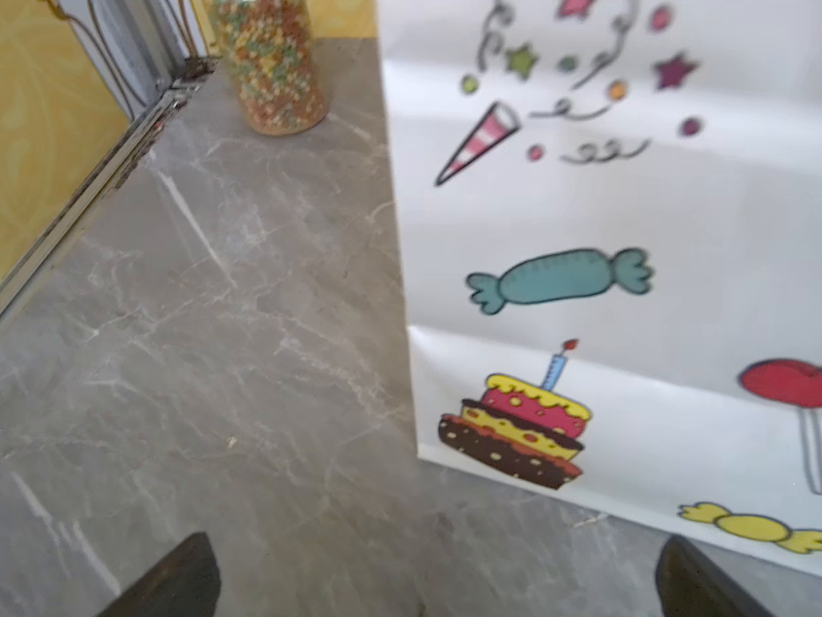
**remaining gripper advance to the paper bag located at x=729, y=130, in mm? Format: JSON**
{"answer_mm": 12}

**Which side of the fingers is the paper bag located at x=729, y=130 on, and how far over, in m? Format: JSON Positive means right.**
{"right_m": 0.047}

